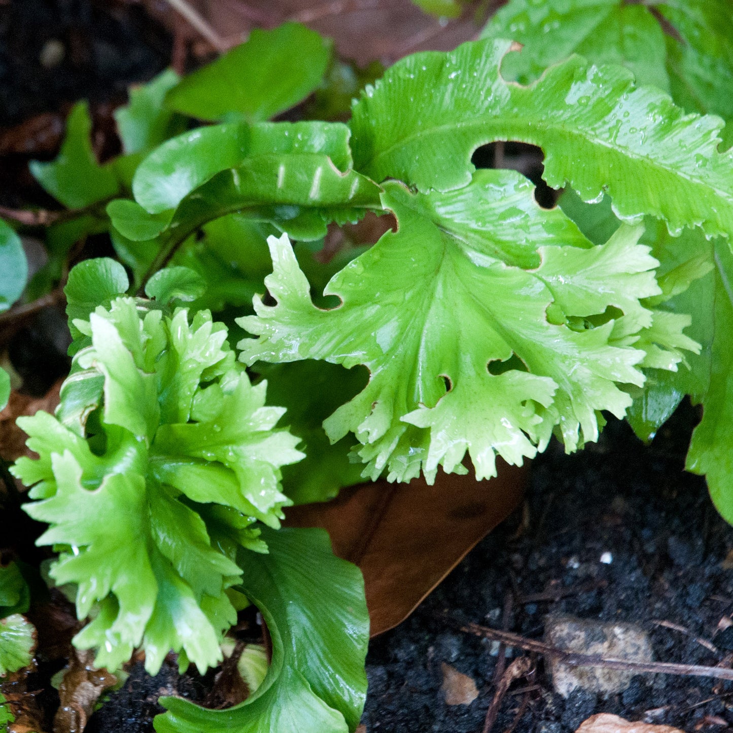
Does a 4.4 cm opening suffice to grasp the light green young frond seen at <155, 482> across its width? Write 1 for yes and 0 for no. 0
How long does the small stone on soil seen at <595, 645> measure from end to end? Use centimetres. roughly 2.4 cm
Depth-wise, the fallen leaf seen at <412, 533> or the light green young frond seen at <155, 482>: which comes first? the light green young frond
Next, the distance between the small stone on soil seen at <595, 645> and the glossy green leaf seen at <469, 328>. Use centimetres. roughly 8.4 cm
